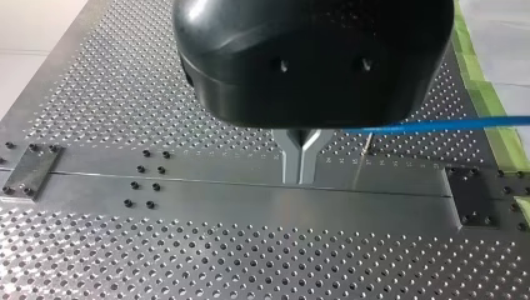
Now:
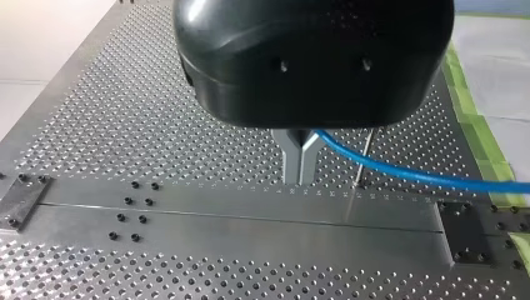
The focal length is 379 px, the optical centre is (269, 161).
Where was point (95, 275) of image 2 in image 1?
[113, 241]
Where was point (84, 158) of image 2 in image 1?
[93, 127]
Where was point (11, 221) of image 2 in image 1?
[26, 190]
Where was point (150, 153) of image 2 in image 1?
[159, 121]
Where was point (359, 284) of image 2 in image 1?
[370, 246]
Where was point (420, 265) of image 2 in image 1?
[428, 228]
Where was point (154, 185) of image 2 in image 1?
[165, 154]
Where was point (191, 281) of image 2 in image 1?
[208, 246]
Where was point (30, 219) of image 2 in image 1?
[44, 188]
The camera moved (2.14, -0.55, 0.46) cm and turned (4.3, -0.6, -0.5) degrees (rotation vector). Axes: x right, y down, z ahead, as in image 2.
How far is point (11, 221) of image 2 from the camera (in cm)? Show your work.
Match in image 1: (26, 190)
Lens distortion: small
Corrected for the turn = (26, 190) rotated by (-4.3, 0.6, 0.5) degrees = (29, 216)
Parallax in x = 29 - 11 = 18 px
Pixels from centre = 29 - 269 = -240 px
Depth = (focal length * move right - pixels from centre * move ahead) / parallax = (379 * 2.14 - (-240) * 0.46) / 18 = (811.06 - (-110.4)) / 18 = 921.46 / 18 = 51.2 cm
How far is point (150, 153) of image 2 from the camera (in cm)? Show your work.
Match in image 1: (159, 121)
Lens distortion: small
Corrected for the turn = (159, 121) rotated by (-4.3, 0.6, 0.5) degrees = (164, 149)
Parallax in x = 164 - 150 = 14 px
Pixels from centre = 164 - 269 = -105 px
Depth = (focal length * move right - pixels from centre * move ahead) / parallax = (379 * 2.14 - (-105) * 0.46) / 14 = (811.06 - (-48.3)) / 14 = 859.36 / 14 = 61.4 cm
